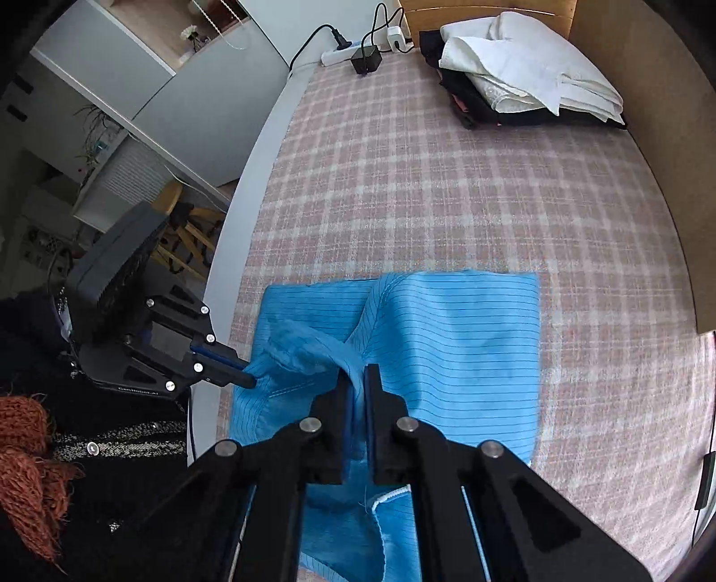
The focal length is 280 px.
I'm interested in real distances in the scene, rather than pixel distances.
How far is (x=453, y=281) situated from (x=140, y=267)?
0.731ft

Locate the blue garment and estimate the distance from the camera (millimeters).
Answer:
(470, 336), 168 millimeters

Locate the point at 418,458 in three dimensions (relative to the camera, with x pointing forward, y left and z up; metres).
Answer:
(0.065, -0.017, -0.044)

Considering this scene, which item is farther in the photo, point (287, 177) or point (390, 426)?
point (287, 177)

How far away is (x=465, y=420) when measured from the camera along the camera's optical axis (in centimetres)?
15.1

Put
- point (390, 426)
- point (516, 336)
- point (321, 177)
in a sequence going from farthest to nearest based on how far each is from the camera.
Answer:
point (321, 177)
point (516, 336)
point (390, 426)

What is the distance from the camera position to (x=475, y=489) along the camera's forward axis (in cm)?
6.0

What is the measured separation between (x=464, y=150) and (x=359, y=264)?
0.595ft

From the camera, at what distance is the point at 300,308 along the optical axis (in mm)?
244

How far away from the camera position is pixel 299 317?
244 millimetres

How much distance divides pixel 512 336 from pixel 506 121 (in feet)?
0.762

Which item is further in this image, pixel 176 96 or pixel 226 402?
pixel 176 96

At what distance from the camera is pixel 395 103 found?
33.1 cm

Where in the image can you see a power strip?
(345, 52)

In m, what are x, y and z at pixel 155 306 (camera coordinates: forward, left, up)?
(0.178, 0.162, -0.007)

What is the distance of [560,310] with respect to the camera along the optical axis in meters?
0.187

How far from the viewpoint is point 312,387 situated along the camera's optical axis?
187mm

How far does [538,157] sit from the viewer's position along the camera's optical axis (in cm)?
22.8

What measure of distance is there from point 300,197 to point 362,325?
0.213 metres
